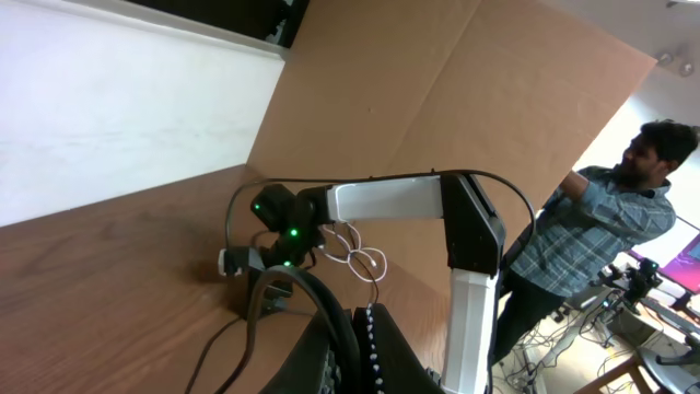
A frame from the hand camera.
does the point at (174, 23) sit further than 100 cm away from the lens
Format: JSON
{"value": false}
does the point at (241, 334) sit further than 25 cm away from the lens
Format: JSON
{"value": true}
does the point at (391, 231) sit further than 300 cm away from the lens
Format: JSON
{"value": false}
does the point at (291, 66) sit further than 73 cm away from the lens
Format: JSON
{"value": true}
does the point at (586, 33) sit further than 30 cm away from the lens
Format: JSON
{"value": true}
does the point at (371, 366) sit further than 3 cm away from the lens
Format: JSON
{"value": true}
